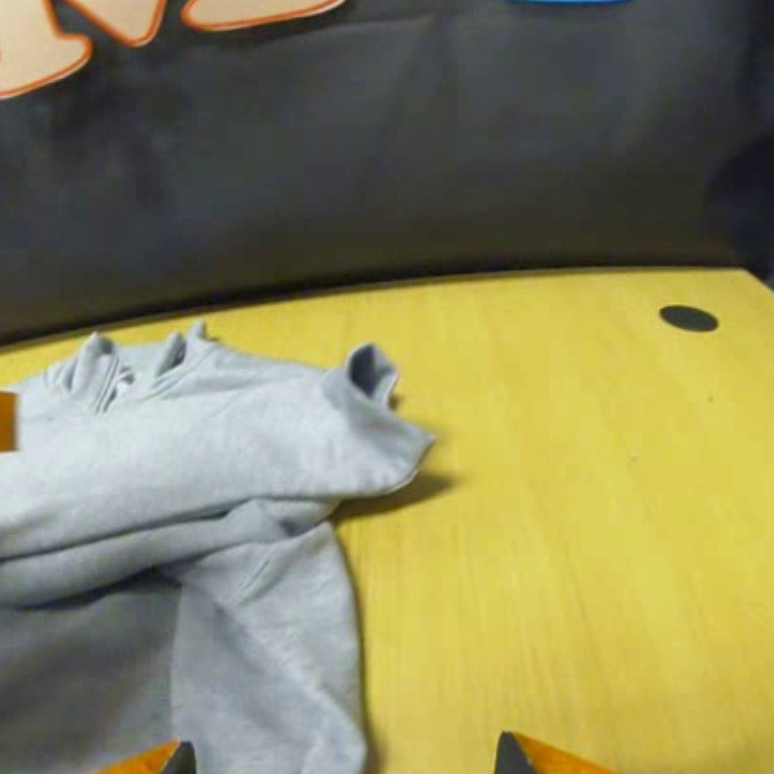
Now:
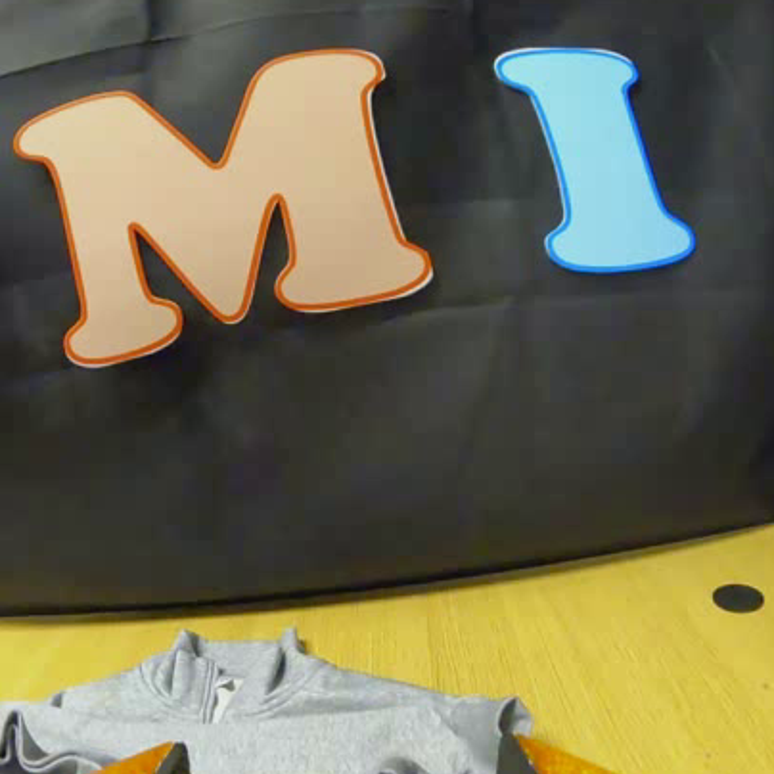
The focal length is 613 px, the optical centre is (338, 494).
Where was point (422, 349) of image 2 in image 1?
[335, 58]
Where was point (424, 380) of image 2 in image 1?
[335, 83]
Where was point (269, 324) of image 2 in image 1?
[176, 44]
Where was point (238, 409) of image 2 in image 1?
[150, 122]
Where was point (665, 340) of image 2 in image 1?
[603, 61]
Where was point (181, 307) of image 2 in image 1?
[89, 38]
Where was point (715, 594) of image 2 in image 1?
[662, 311]
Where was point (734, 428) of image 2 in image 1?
[687, 159]
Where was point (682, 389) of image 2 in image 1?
[624, 111]
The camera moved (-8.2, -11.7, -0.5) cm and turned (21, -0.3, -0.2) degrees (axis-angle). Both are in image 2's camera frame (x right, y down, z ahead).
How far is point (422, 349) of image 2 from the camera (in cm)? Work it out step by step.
In image 1: (335, 58)
Lens distortion: too large to triangulate
Depth ≈ 57.2 cm
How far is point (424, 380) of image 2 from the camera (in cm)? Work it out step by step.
In image 1: (335, 83)
Lens distortion: too large to triangulate
Depth ≈ 58.2 cm
